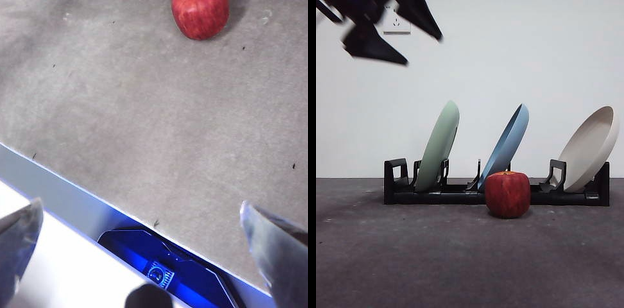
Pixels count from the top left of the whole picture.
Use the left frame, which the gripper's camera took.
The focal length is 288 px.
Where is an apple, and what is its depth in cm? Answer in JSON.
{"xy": [199, 17], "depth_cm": 35.2}
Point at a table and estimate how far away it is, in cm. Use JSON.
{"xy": [126, 115], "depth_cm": 40.6}
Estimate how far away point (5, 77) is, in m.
0.521
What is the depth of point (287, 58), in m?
0.353
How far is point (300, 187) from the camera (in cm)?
30.3
